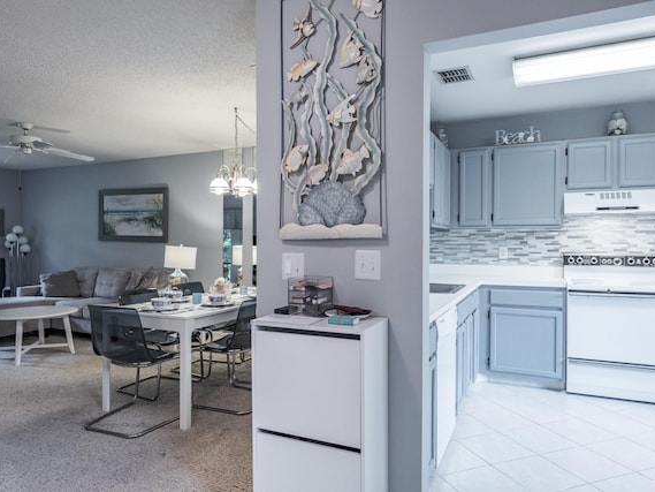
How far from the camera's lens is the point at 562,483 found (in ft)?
7.49

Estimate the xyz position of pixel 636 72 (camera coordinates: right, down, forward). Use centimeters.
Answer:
(221, -125, 319)

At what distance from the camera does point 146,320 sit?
3.10m

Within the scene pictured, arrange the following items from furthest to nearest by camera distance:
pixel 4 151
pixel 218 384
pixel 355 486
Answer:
pixel 4 151
pixel 218 384
pixel 355 486

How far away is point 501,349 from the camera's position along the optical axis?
3828 mm

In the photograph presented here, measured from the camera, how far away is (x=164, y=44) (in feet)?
8.69

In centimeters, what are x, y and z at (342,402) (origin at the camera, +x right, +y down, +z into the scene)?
(5, 56, 160)

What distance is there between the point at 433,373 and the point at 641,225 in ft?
9.81

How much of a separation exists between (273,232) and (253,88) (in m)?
1.89

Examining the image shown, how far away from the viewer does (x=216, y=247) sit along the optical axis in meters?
5.81

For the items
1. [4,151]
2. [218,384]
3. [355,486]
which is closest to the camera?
[355,486]

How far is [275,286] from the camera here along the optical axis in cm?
199

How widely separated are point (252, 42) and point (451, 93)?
69.6 inches

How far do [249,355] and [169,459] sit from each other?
247cm

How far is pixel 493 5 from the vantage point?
1595 millimetres

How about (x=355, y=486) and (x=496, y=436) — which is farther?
(x=496, y=436)

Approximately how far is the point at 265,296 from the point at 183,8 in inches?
59.3

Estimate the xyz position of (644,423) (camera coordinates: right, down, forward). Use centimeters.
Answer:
(217, 121, 304)

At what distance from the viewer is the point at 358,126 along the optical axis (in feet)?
5.91

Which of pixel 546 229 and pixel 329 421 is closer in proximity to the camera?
pixel 329 421

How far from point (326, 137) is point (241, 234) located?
4075 millimetres

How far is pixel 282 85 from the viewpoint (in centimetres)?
197

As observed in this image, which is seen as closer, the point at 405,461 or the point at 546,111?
the point at 405,461
